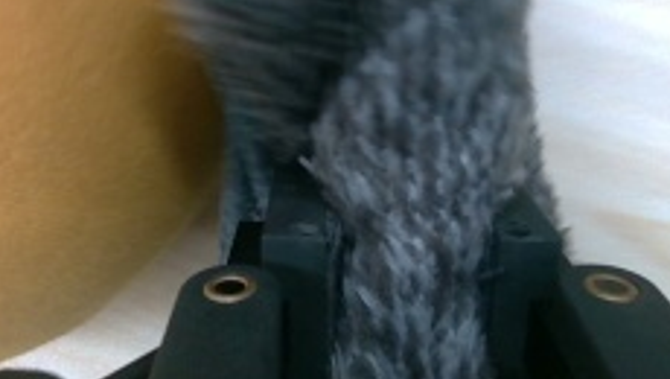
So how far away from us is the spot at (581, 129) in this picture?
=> 5.6 inches
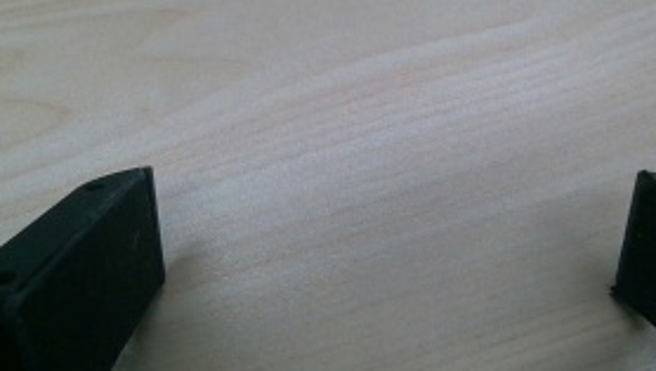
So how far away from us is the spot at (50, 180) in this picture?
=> 4.6 inches
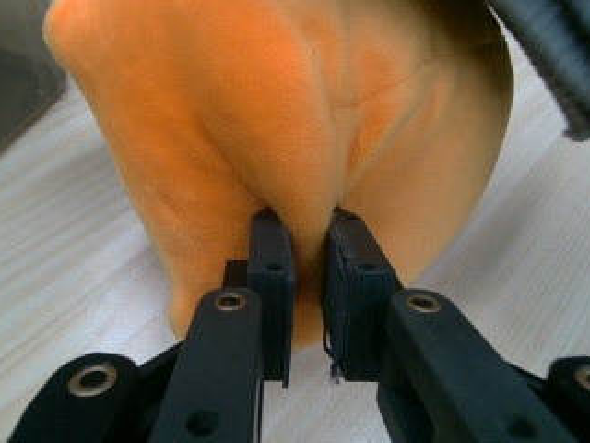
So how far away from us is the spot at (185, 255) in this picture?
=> 3.9 inches
